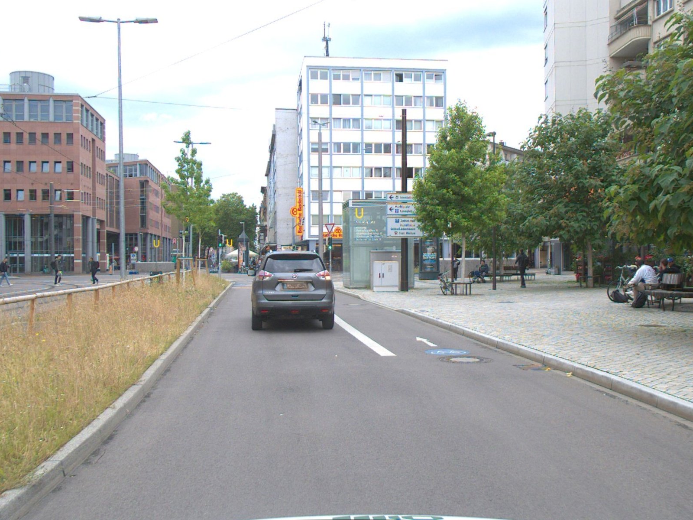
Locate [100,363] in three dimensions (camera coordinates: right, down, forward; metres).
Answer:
(-2.79, 1.12, 7.94)

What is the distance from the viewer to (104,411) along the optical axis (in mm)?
6579

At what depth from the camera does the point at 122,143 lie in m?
22.0

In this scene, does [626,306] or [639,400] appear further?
[626,306]

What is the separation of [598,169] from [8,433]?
29028 mm

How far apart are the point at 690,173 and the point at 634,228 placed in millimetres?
2719

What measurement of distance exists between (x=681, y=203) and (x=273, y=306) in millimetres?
7708

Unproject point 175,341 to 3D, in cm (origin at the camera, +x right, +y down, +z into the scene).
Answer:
(-295, 135, 1212)

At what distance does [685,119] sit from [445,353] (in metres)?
5.27

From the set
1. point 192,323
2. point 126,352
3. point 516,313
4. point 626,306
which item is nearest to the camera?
point 126,352

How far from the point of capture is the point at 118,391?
24.7 feet

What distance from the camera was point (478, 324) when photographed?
51.1 ft

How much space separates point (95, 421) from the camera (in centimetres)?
617

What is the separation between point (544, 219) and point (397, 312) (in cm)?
1281

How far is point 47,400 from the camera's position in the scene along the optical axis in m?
6.62

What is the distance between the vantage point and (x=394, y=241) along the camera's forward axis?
36330 mm

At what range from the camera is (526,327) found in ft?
48.3

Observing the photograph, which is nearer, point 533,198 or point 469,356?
point 469,356

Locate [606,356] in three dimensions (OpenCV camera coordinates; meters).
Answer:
(3.83, 1.35, 10.28)

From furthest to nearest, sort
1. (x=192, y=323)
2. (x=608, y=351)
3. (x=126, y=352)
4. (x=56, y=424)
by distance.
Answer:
(x=192, y=323) → (x=608, y=351) → (x=126, y=352) → (x=56, y=424)

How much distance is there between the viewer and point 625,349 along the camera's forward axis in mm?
11578

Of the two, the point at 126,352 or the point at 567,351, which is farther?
the point at 567,351

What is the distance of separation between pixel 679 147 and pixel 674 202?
1.30 m
